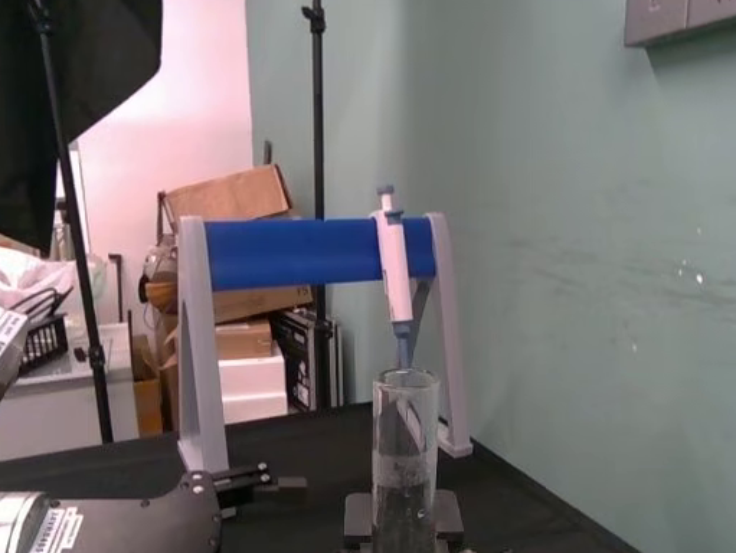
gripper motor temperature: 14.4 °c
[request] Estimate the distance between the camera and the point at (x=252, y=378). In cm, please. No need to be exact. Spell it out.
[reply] One hundred seventy centimetres.
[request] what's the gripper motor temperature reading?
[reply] 14.4 °c
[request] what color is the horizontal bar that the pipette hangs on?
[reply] blue
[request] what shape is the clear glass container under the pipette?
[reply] a tall cylinder
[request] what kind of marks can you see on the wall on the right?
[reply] it has faint scuffs and a few small white specks.
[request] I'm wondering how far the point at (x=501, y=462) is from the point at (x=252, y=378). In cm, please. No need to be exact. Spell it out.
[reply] One hundred eighteen centimetres.
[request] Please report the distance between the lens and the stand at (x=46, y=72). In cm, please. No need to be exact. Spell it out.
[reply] One hundred centimetres.
